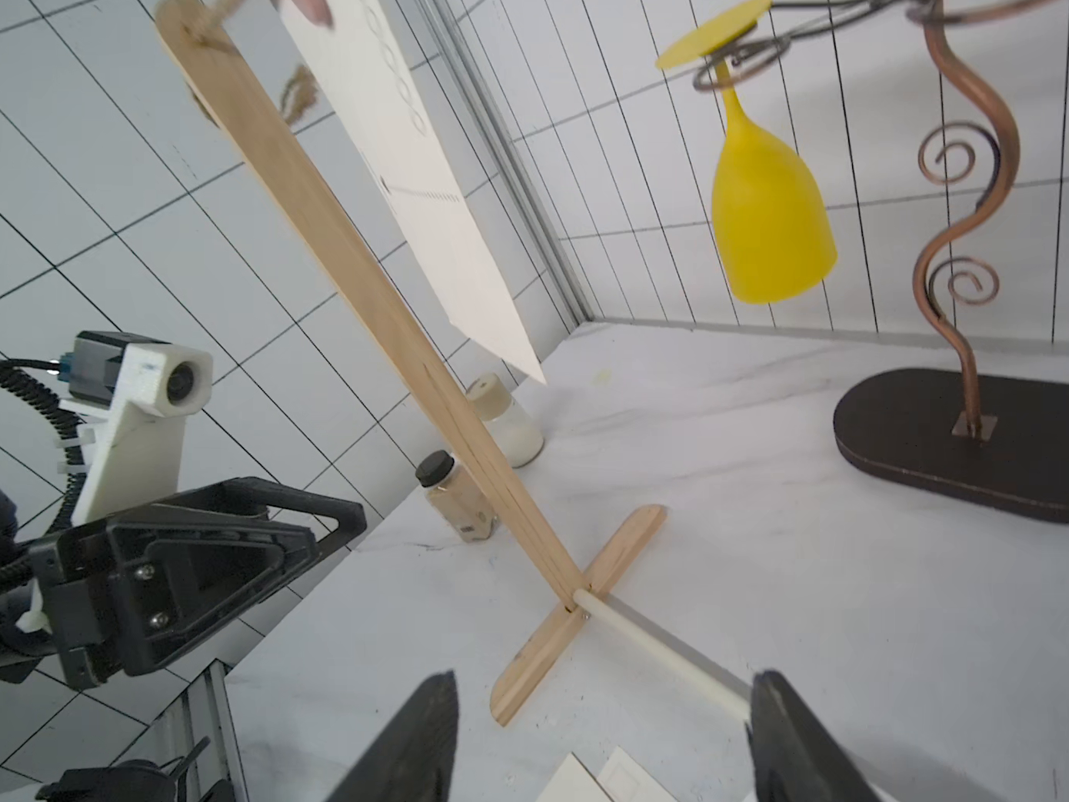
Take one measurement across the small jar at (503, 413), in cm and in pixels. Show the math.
True size ≈ 12.2 cm
Endpoints: (480, 377), (532, 458)
Size in the image = √((532 - 480)² + (458 - 377)²) = 96 px
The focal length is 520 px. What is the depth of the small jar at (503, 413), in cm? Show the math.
Distance from the camera = focal length × true size / size in the image = 520 × 12.2 / 96 = 66.1 cm
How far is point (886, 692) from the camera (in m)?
0.327
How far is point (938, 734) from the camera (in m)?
0.301
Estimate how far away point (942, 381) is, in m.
0.460
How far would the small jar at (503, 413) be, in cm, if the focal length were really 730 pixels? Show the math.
Distance from the camera = focal length × true size / size in the image = 730 × 12.2 / 96 = 92.8 cm
